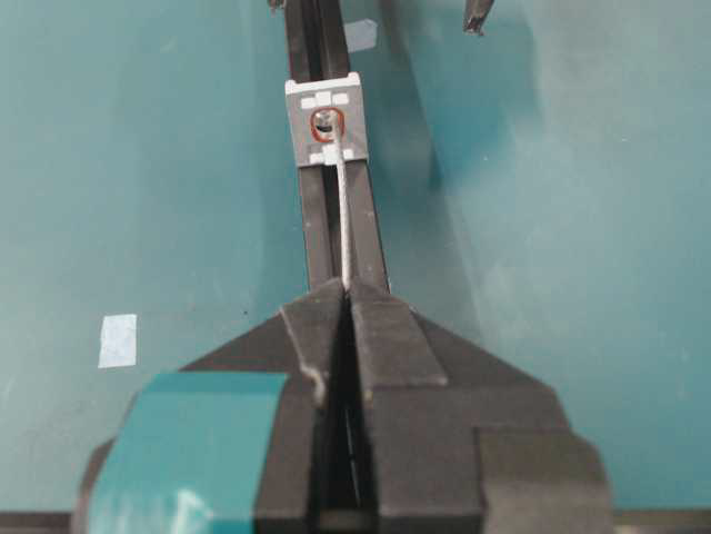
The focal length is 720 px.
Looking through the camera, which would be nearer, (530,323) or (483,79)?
(530,323)

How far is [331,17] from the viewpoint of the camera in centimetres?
22.7

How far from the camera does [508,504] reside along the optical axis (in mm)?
65

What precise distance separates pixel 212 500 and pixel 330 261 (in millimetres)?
118

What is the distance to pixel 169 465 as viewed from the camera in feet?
0.22

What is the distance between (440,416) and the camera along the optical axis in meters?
0.08

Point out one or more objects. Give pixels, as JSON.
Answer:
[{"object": "wire", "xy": [343, 221]}]

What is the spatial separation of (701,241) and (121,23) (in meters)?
0.22

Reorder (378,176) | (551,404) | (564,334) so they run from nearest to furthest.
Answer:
1. (551,404)
2. (564,334)
3. (378,176)

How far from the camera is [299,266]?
0.717 ft

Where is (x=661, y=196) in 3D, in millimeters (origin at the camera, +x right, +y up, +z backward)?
(99, 26, -230)

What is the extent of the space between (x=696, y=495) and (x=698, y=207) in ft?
0.30

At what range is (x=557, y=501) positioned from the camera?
0.07 metres

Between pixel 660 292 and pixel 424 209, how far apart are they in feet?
0.24

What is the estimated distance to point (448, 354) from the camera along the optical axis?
0.319ft

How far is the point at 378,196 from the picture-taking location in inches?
9.20

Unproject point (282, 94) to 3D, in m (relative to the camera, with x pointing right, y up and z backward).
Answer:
(-0.024, 0.065, -0.256)

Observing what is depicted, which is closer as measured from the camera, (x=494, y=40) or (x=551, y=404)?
(x=551, y=404)
